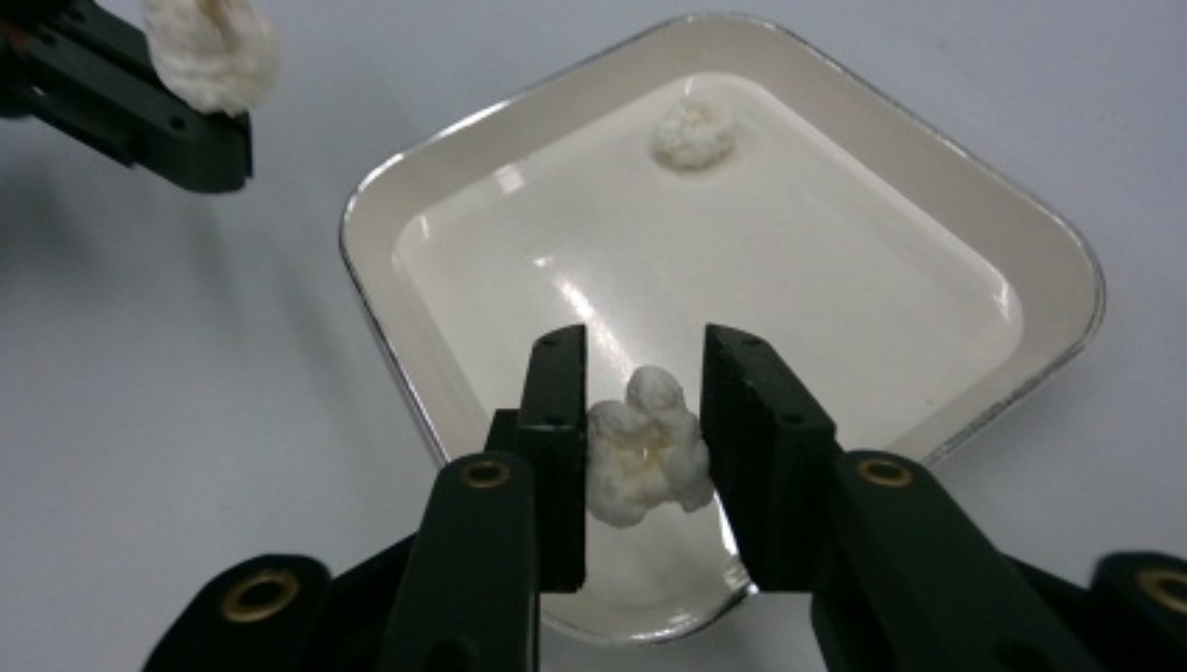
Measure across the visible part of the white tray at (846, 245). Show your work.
Real size ≈ 18.3 cm
Edge pixels: (342, 235), (1079, 239)
Size in the image = √((1079 - 342)² + (239 - 235)²) = 737 px
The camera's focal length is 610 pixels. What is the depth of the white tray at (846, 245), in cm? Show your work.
Depth = focal length · real size / size in the image = 610 · 18.3 / 737 = 15.1 cm
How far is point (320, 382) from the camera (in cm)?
16.5
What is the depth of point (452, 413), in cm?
15.2
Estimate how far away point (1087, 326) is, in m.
0.13
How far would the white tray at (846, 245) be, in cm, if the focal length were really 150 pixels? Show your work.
Depth = focal length · real size / size in the image = 150 · 18.3 / 737 = 3.7 cm
